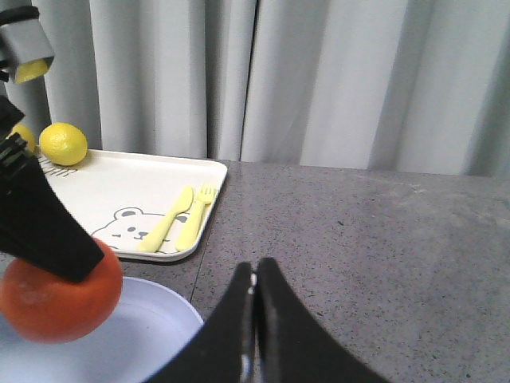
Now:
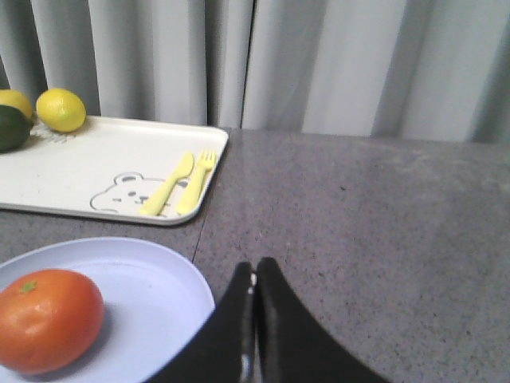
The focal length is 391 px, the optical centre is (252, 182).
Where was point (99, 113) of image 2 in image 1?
[100, 146]
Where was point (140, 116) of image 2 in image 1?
[141, 150]
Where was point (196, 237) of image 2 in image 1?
[194, 274]
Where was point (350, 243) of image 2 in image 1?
[348, 281]
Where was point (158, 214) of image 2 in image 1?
[157, 250]
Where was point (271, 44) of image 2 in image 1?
[269, 80]
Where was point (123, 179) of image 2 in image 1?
[122, 214]
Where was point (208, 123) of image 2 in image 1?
[208, 155]
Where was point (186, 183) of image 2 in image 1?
[185, 218]
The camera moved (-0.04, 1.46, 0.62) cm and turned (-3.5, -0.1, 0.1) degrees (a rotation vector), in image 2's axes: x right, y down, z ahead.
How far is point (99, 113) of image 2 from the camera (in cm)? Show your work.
In image 1: (100, 146)
Lens distortion: small
Corrected for the turn = (100, 146) rotated by (3.5, 0.1, -0.1) degrees = (100, 122)
Disparity in y = 122 − 113 = 9 px, too small to triangulate
Depth by eye ≈ 73.7 cm
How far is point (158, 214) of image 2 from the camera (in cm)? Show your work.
In image 1: (157, 250)
Lens distortion: small
Corrected for the turn = (157, 250) rotated by (3.5, 0.1, -0.1) degrees = (159, 226)
Disparity in y = 226 − 214 = 12 px
Pixels from centre = 226 − 182 = 44 px
Depth = (focal length × move down − pixels from centre × move ahead) / disparity = (391 × 1.46 − 44 × 0.62) / 12 = (570.86 − 27.28) / 12 = 543.58 / 12 = 45.3 cm
